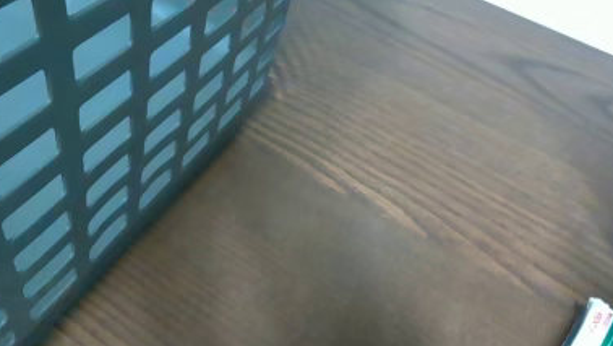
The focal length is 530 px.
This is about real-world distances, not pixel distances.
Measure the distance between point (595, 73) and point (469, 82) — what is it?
0.483ft

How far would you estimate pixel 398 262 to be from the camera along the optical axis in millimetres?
330

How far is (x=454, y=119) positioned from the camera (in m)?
0.433

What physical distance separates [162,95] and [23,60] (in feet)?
0.329

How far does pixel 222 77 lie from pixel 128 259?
4.59 inches

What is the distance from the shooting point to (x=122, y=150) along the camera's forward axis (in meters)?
0.207

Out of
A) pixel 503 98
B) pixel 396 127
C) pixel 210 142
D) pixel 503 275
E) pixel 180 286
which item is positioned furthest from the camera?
pixel 503 98

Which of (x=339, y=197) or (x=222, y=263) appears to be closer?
(x=222, y=263)

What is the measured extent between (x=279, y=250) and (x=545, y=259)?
0.593 feet

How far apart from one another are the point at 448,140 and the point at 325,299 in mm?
179

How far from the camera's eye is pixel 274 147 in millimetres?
374

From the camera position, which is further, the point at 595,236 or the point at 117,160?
the point at 595,236

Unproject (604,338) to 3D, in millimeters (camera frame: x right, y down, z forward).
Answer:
(174, 97, 307)

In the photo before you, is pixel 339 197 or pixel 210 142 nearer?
pixel 210 142

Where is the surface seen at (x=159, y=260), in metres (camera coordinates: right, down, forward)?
(-0.085, 0.051, 0.298)

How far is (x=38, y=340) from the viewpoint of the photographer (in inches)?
9.57

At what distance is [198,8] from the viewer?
0.675ft

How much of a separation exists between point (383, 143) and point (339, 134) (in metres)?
0.034

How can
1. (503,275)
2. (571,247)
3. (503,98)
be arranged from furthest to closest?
1. (503,98)
2. (571,247)
3. (503,275)

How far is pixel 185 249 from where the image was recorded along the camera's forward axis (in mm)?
307

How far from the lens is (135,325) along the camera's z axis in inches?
10.65

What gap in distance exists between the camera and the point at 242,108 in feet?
1.100

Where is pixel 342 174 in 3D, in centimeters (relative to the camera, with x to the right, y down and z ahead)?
(2.5, 0.2, 37.0)
